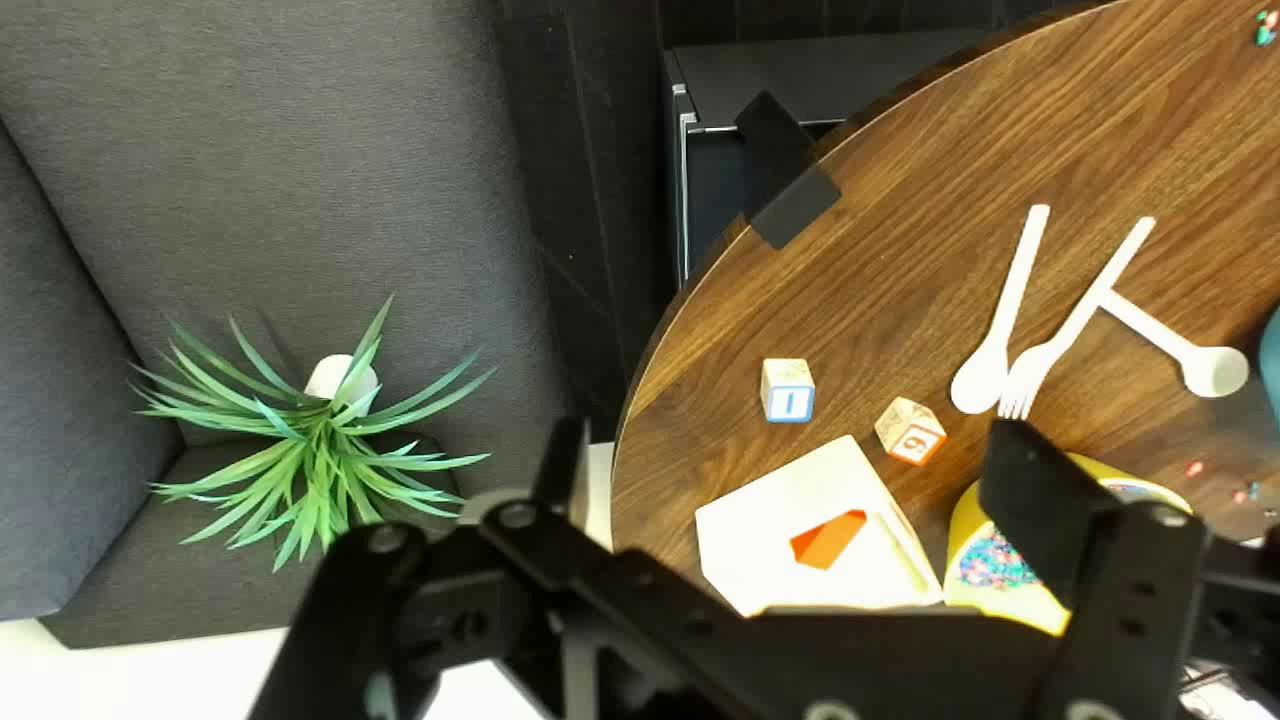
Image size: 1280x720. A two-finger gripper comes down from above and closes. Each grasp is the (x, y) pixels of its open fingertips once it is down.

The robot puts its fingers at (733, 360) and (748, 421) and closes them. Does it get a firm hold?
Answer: No

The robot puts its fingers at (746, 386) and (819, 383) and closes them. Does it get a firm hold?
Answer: Yes

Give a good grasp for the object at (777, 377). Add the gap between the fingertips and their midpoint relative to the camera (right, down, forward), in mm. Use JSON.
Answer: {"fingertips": [[746, 384], [820, 382]], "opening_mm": 50, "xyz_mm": [93, 14, 494]}

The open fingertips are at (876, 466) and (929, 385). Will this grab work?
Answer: No

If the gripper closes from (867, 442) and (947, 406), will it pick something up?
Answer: Yes

